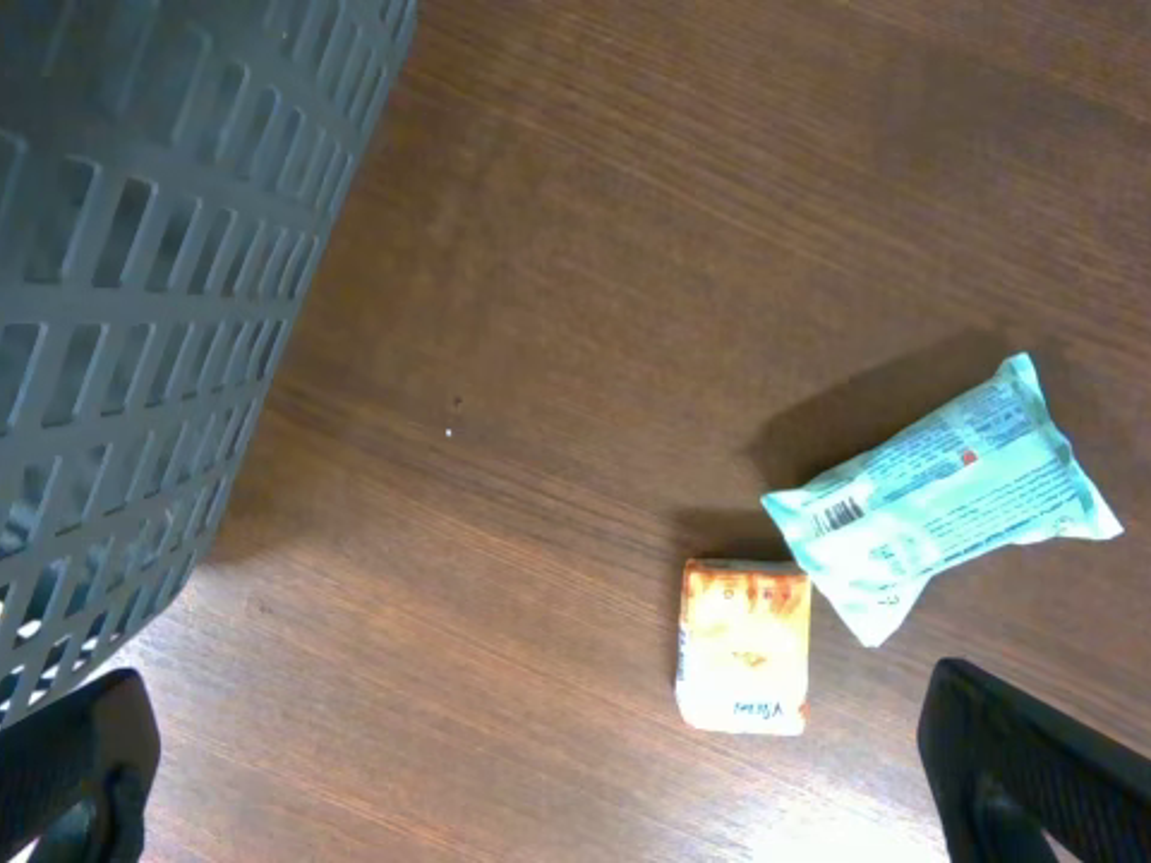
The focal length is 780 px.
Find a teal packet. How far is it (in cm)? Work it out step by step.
Pixel: (977, 483)
Edge pixels: (813, 582), (1068, 444)
Span in pixels = sqrt((1068 - 813)**2 + (582 - 444)**2) = 290 px
True span ~ 11.5 cm
Depth = focal length * true span / span in pixels = 780 * 11.5 / 290 = 30.9 cm
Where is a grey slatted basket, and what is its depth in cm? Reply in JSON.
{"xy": [65, 164], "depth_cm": 15.1}
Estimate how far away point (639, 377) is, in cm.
36.3
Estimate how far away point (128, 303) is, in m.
0.197
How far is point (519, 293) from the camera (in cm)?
36.4
